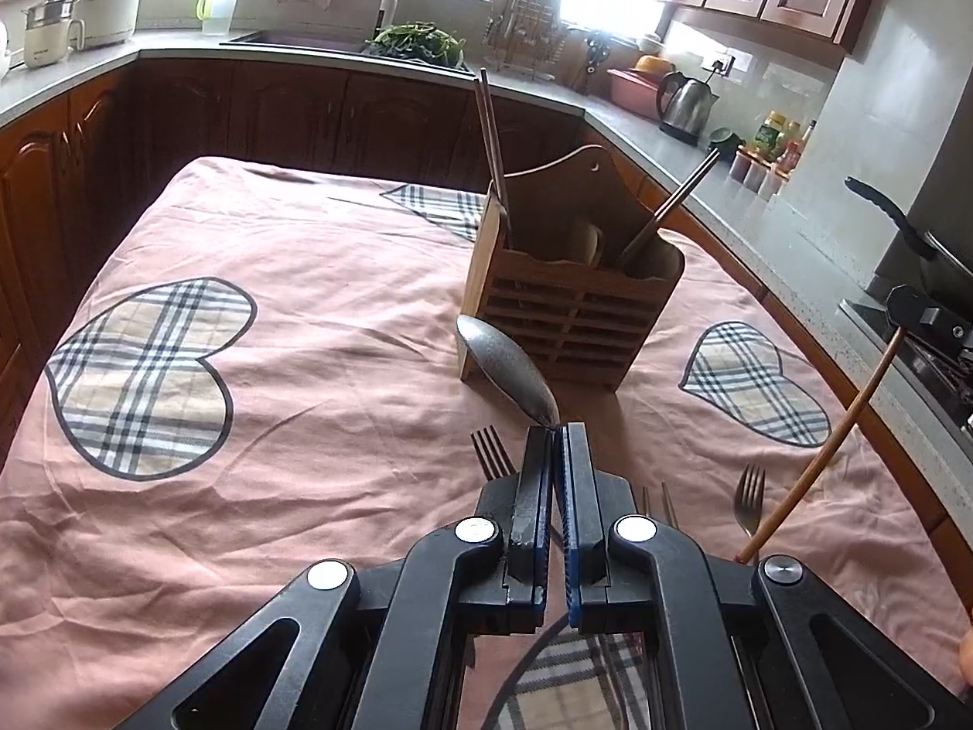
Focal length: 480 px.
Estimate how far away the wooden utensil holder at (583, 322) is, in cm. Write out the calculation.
True size ≈ 16.2 cm
Edges: (490, 196), (654, 324)
Size in pixels = sqrt((654 - 490)^2 + (324 - 196)^2) = 208 px
Depth = focal length * true size / size in pixels = 480 * 16.2 / 208 = 37.4 cm
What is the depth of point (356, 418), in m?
0.296
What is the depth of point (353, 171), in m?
1.311
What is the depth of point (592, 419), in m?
0.379
